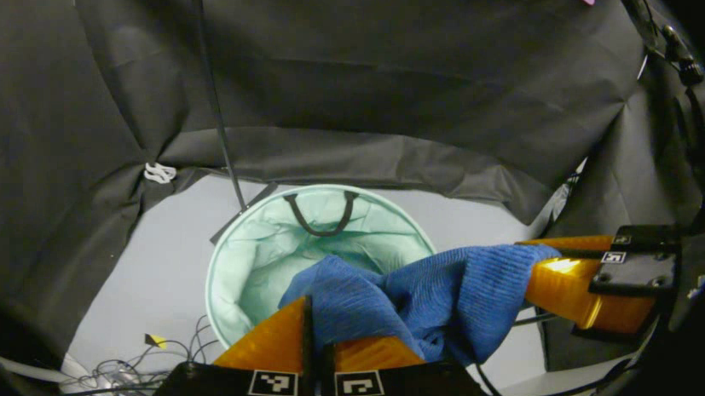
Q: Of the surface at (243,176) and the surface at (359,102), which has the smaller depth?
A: surface at (359,102)
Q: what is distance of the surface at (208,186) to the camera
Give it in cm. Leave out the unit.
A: 92.7
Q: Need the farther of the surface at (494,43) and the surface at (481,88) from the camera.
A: surface at (481,88)
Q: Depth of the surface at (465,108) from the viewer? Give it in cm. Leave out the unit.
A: 67.7
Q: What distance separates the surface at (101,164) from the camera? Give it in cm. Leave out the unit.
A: 58.1
